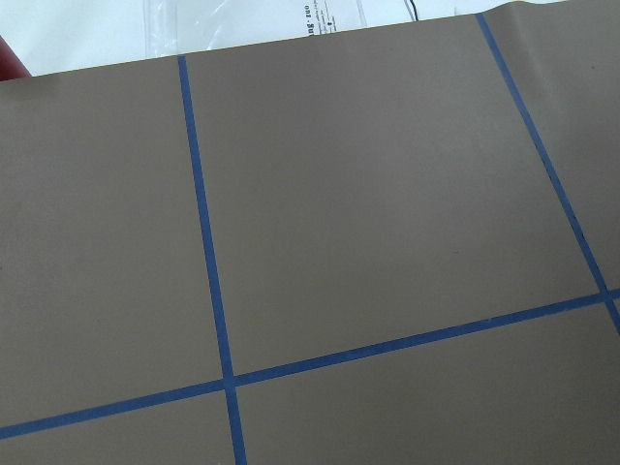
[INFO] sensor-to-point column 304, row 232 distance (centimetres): 48.8
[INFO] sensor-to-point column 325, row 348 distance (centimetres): 44.5
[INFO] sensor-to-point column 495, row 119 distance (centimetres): 55.1
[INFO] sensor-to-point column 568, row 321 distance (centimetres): 46.4
